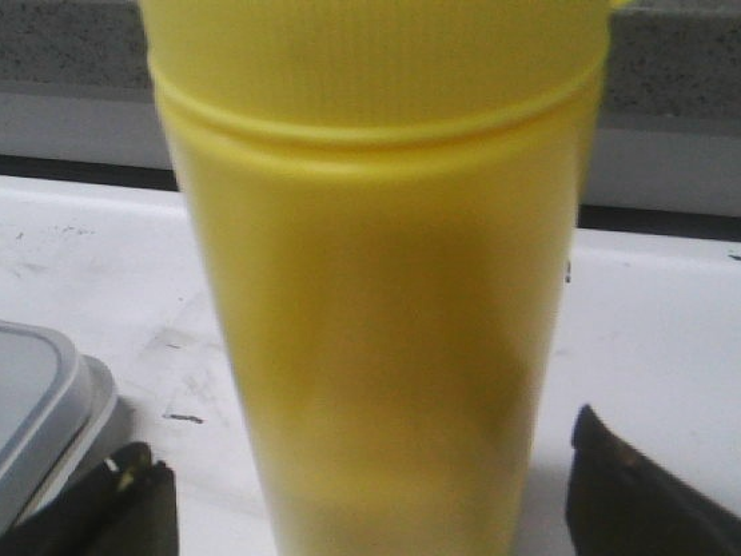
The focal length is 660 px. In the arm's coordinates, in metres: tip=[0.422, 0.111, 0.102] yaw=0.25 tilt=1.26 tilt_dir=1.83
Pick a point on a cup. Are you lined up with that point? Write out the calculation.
Cup: at (379, 154)
Spot straight below the gripper: (370, 485)
Offset right in the image ~ 0.004 m
Offset up in the image ~ 0.000 m
Image right, in the arm's axes = (cos(yaw), sin(yaw)) = (cos(0.25), sin(0.25)) = (0.969, 0.247)
Image up, in the arm's axes = (-sin(yaw), cos(yaw)) = (-0.247, 0.969)
Move = offset right * image right + offset up * image up = 0.004 * (0.969, 0.247) + 0.000 * (-0.247, 0.969) = (0.004, 0.001) m
Target = tip + move = (0.422, 0.111) + (0.004, 0.001) = (0.426, 0.112) m
Length of the move = sqrt(0.004**2 + 0.001**2) = 0.004 m
Lined up (within 0.02 m)? 0.004 < 0.02, so yes
